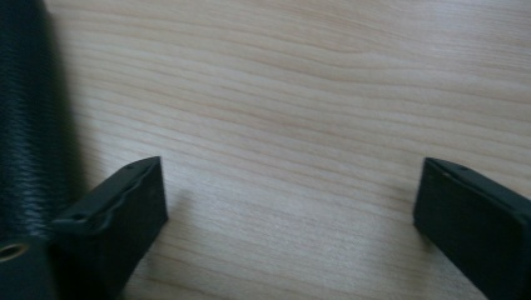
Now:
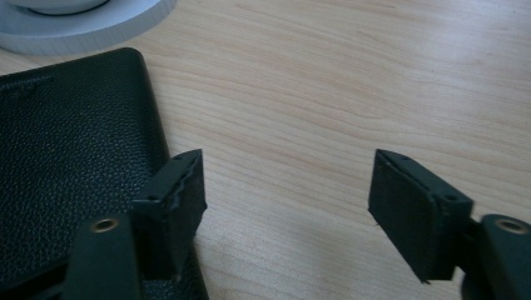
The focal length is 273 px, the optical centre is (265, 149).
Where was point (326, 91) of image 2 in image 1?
[289, 23]
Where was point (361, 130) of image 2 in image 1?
[335, 69]
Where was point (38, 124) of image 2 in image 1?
out of view
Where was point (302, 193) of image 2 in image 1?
[255, 159]
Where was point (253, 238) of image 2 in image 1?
[187, 226]
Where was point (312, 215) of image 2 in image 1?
[268, 189]
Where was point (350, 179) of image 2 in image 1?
[319, 135]
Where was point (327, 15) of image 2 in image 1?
out of view
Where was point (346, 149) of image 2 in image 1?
[315, 96]
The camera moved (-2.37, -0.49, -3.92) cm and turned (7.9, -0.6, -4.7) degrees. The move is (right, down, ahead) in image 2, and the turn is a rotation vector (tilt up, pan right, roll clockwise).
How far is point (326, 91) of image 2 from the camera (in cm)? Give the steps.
In image 1: (289, 23)
Lens distortion: small
With the camera's turn undone = (289, 23) rotated by (-7.9, 0.6, 4.7) degrees = (299, 68)
Disparity in x = 299 − 326 = -27 px
Pixels from centre = 299 − 265 = 34 px
Depth = (focal length × move right − pixels from centre × move ahead) ÷ disparity = (273 × (-2.37) − 34 × (-3.92)) ÷ (-27) = (-647.01 − (-133.28)) ÷ (-27) = -513.73 ÷ (-27) = 19.0 cm
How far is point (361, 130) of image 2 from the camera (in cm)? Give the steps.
In image 1: (335, 69)
Lens distortion: small
With the camera's turn undone = (335, 69) rotated by (-7.9, 0.6, 4.7) degrees = (341, 114)
Disparity in x = 341 − 361 = -20 px
Pixels from centre = 341 − 265 = 76 px
Depth = (focal length × move right − pixels from centre × move ahead) ÷ disparity = (273 × (-2.37) − 76 × (-3.92)) ÷ (-20) = (-647.01 − (-297.92)) ÷ (-20) = -349.09 ÷ (-20) = 17.5 cm
